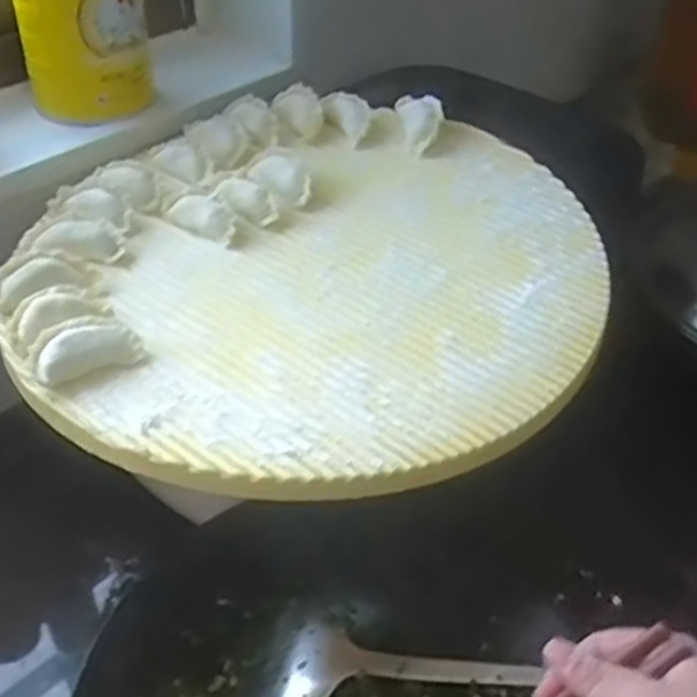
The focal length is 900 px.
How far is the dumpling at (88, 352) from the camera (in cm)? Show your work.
Edge pixels: (33, 366), (140, 338)
True span ≈ 6.4 cm
Span in pixels = sqrt((140 - 33)^2 + (366 - 338)^2) = 111 px
Distance = focal length * true span / span in pixels = 900 * 6.4 / 111 = 51.9 cm
